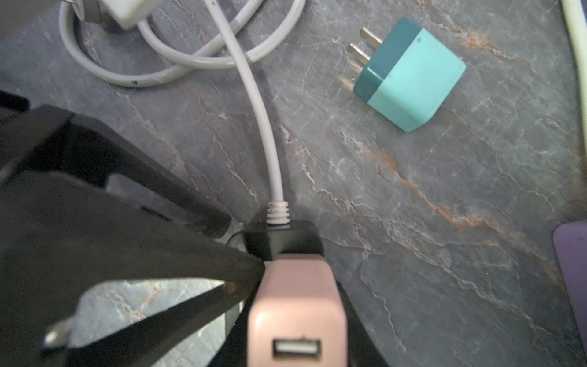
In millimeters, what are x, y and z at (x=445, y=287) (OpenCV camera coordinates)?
(91, 63, 125)

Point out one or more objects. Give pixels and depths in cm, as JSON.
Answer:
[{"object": "pink plug", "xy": [295, 302], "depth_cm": 5.9}]

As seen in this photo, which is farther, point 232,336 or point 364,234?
point 364,234

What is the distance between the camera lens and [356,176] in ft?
0.437

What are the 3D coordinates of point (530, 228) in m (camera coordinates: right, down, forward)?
(0.145, 0.030, 0.127)

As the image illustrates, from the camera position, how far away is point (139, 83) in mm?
138

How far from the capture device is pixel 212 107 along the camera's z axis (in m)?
0.140

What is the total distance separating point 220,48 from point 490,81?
18.2 cm

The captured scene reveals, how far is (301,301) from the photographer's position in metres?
0.059

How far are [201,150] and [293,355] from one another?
12.0 centimetres

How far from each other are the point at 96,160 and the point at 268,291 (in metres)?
0.084

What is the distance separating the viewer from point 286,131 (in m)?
0.137

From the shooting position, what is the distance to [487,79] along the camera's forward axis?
137 mm

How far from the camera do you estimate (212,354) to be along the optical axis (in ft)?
0.409

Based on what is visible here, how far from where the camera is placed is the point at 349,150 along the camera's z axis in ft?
0.443

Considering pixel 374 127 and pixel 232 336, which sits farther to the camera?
pixel 374 127

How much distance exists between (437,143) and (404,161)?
2.5 cm

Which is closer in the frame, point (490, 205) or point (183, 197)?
point (183, 197)
